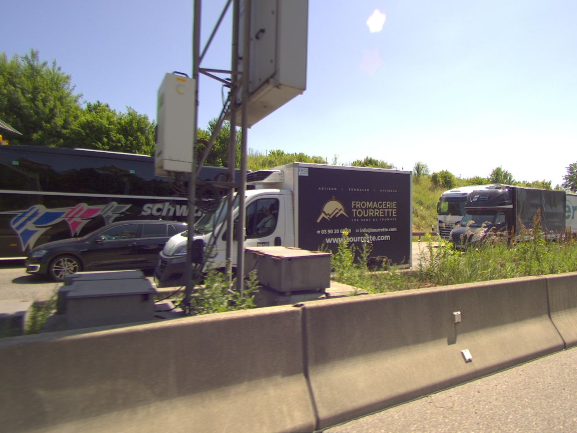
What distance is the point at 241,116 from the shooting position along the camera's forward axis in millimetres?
3328

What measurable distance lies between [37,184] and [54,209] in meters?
0.85

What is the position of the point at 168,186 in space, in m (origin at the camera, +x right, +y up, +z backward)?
(-1.06, 0.25, -3.22)

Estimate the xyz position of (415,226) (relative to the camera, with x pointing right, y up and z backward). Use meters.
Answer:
(3.00, -0.22, -8.23)

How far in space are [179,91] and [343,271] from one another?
2359 millimetres

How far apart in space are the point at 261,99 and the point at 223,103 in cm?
65

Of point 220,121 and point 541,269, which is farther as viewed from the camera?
point 541,269

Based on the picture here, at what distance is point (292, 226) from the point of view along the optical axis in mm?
6750

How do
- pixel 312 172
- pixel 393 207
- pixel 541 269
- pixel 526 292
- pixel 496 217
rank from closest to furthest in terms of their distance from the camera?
1. pixel 526 292
2. pixel 541 269
3. pixel 312 172
4. pixel 393 207
5. pixel 496 217

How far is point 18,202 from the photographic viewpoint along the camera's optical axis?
37.0 feet

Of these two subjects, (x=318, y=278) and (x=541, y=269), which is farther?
(x=541, y=269)

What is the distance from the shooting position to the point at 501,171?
43.8m

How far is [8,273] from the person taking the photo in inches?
376

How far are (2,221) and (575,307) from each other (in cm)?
1402

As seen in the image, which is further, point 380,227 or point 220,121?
point 380,227

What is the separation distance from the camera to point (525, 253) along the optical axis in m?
4.65

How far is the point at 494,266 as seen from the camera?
189 inches

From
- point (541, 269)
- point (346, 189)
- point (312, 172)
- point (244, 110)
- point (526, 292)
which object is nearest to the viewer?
point (244, 110)

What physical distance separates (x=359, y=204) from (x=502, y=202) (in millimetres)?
12876

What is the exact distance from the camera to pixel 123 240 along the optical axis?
9.44 m

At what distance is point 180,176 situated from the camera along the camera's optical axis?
318cm

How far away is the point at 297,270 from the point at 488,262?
10.9 feet

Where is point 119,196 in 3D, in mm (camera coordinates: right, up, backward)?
(-5748, 656, -12531)
